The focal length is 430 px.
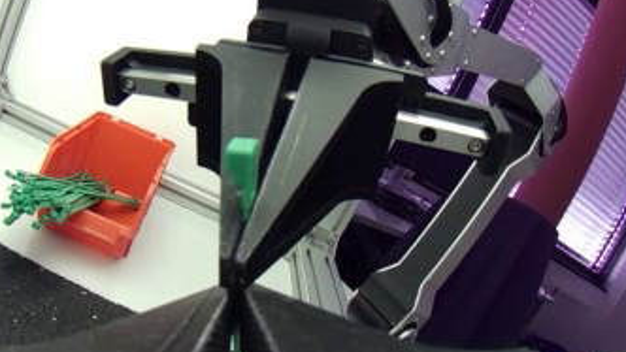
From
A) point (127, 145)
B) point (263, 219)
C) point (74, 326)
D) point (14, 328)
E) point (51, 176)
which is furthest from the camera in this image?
point (127, 145)

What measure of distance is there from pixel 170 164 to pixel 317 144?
715mm

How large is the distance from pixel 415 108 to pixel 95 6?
72.5 cm

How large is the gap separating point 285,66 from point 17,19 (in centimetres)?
78.4

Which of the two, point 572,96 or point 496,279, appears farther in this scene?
point 572,96

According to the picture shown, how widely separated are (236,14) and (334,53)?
622 millimetres

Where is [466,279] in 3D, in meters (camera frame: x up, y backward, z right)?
(-0.265, -1.047, 0.408)

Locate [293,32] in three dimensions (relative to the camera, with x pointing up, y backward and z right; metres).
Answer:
(0.052, -0.151, -0.006)

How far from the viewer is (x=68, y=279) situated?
1.393ft

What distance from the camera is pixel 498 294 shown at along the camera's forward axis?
105.3 centimetres

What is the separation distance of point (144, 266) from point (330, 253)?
0.37m

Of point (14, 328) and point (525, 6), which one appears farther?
point (525, 6)

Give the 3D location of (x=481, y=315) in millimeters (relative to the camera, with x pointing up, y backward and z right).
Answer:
(-368, -1054, 467)

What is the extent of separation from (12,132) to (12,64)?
14.6 centimetres

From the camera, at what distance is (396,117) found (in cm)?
14.4

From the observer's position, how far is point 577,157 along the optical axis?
2137 mm

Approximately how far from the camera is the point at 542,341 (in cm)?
270.0

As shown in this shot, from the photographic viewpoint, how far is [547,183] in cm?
217.0

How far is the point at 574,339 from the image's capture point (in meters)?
2.85

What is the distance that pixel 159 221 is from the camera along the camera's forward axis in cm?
67.0

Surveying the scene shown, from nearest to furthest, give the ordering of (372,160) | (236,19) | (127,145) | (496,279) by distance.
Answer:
(372,160) < (127,145) < (236,19) < (496,279)

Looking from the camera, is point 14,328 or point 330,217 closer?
point 14,328

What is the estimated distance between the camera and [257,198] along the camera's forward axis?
99mm
